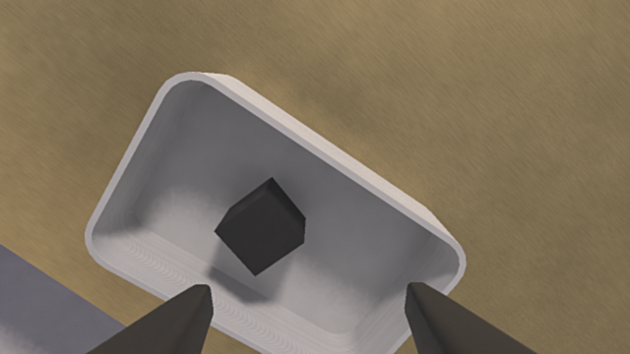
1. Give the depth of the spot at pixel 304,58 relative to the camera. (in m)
Roughly 0.25 m.
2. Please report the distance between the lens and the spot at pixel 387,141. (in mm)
Roughly 264 mm.
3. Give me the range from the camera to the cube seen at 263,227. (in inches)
Roughly 9 in.
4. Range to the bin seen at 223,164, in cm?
Roughly 27 cm.
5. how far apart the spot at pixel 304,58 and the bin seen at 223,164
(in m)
Roughly 0.10 m.
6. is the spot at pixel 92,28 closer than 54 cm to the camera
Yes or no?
Yes.
